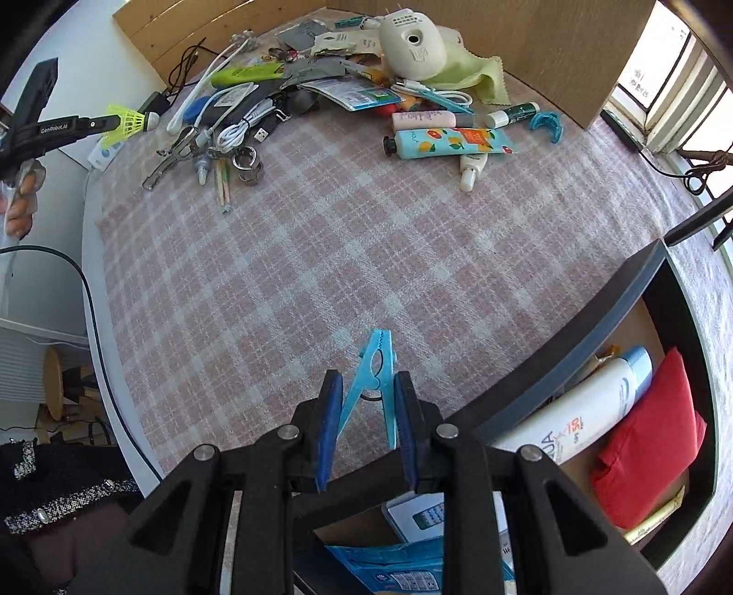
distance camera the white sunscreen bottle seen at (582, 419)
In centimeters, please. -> 12.4 centimeters
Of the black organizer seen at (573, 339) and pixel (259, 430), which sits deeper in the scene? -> pixel (259, 430)
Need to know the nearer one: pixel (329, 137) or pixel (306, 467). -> pixel (306, 467)
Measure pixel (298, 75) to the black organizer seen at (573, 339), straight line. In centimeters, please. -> 35.4 centimeters
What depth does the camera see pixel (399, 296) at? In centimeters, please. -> 19.1 centimeters
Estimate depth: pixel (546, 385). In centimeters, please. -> 12.2 centimeters
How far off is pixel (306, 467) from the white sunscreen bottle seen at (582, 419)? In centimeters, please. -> 16.1 centimeters
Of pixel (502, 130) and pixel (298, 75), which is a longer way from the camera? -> pixel (298, 75)
